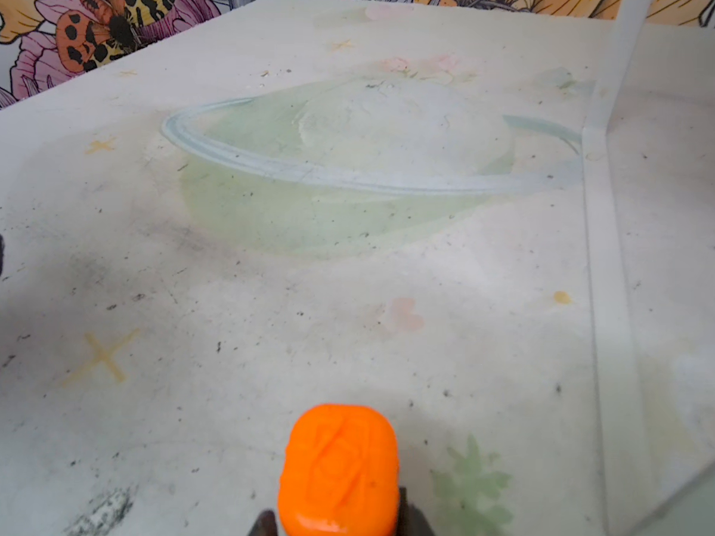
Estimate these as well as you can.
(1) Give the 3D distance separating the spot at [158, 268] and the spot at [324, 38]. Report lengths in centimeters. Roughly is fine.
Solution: 29 centimeters.
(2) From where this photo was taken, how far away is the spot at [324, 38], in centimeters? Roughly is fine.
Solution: 39 centimeters.
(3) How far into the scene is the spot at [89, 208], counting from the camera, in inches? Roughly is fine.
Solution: 9 inches.
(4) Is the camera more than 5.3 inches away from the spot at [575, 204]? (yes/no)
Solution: Yes.
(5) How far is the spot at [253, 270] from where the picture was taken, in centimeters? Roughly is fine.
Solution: 18 centimeters.
